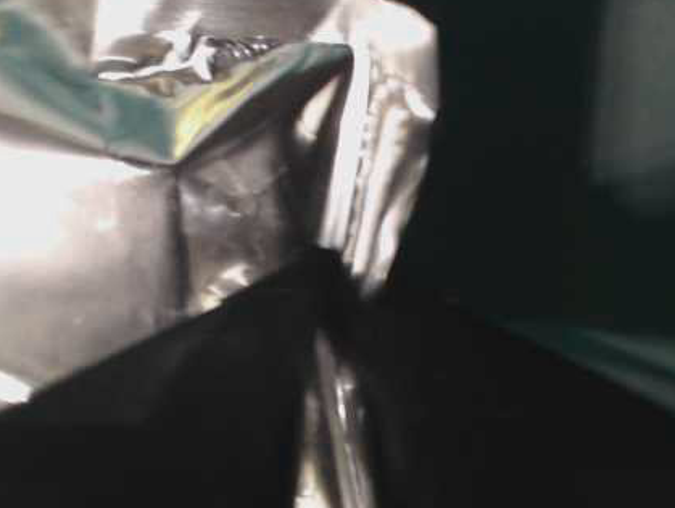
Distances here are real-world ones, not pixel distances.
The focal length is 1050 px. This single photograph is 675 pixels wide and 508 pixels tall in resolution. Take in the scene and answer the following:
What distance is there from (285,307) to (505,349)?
3.0 centimetres

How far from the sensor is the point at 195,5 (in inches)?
6.09

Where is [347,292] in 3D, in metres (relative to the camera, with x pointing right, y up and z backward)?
(0.001, -0.005, -0.143)

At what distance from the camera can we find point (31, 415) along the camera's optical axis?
0.309 ft

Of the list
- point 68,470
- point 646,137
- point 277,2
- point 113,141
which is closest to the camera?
point 68,470

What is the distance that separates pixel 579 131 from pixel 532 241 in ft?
0.052

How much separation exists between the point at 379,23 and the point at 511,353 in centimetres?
4.9

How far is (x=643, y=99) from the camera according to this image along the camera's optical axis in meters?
0.115

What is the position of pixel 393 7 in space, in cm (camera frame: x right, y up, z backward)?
(0.7, 3.1, -13.2)

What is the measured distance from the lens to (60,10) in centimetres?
17.4

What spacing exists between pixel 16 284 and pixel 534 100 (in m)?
0.106

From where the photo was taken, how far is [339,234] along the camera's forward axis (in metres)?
0.146

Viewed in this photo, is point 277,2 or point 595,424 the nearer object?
point 595,424

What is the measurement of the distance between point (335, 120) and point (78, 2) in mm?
56

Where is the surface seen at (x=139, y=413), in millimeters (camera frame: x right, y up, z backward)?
(-18, -14, -95)

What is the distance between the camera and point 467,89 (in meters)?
0.128

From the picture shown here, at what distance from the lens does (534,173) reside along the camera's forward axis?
12.6 centimetres

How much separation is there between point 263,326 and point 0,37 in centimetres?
9.0

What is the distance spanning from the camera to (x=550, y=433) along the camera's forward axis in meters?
0.088

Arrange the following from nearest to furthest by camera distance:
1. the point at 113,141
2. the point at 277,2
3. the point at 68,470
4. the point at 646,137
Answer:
the point at 68,470, the point at 646,137, the point at 277,2, the point at 113,141

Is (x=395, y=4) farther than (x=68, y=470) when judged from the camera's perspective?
Yes

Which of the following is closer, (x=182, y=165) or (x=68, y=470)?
(x=68, y=470)

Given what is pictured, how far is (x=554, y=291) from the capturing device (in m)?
0.133
